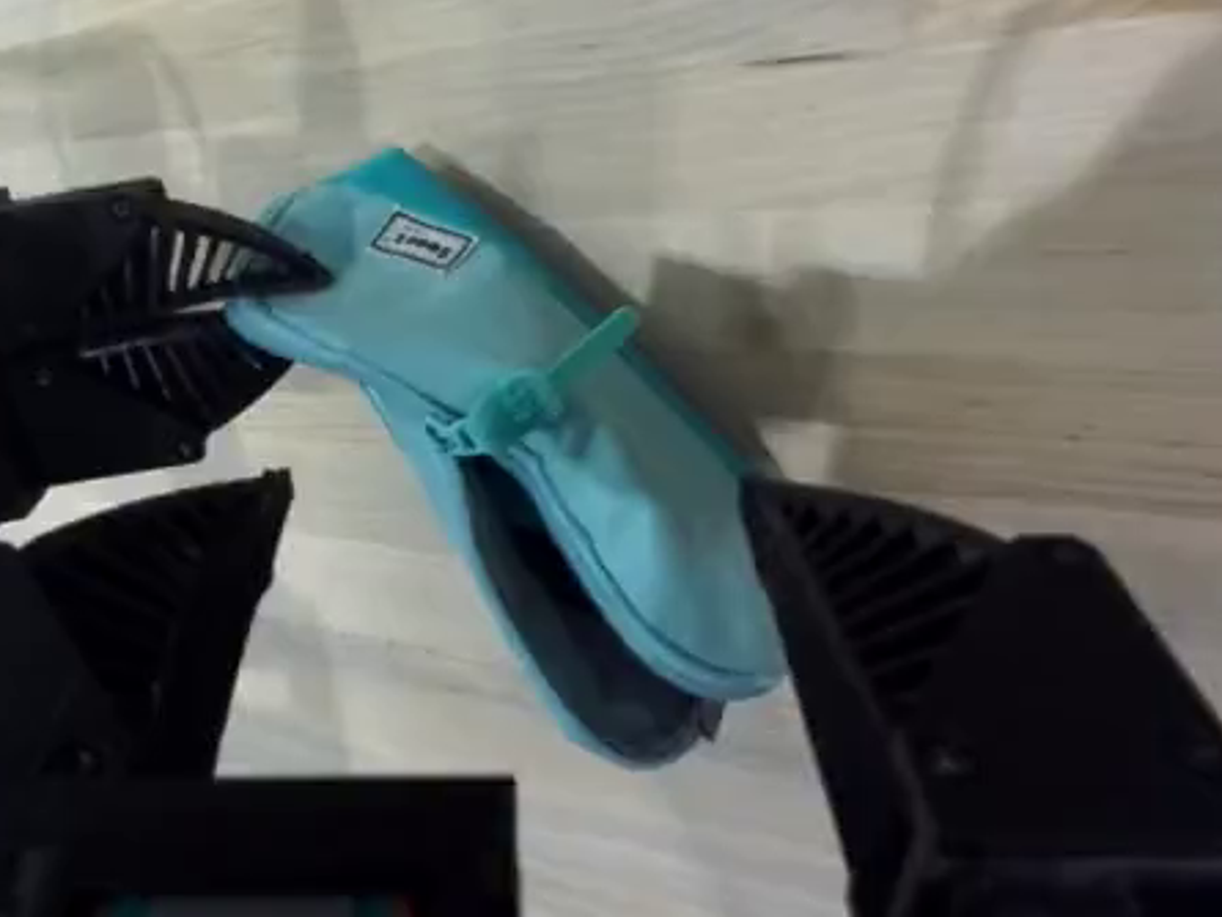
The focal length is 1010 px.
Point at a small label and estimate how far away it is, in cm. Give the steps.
Position in the image: (421, 242)
Edge pixels: (382, 229), (465, 256)
Size in the image = sqrt((465 - 382)**2 + (256 - 229)**2) = 87 px
Actual size ~ 3.1 cm
Distance = focal length * actual size / size in the image = 1010 * 3.1 / 87 = 36.0 cm
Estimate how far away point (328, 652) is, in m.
0.471
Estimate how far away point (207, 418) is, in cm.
32.2
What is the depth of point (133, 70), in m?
0.445
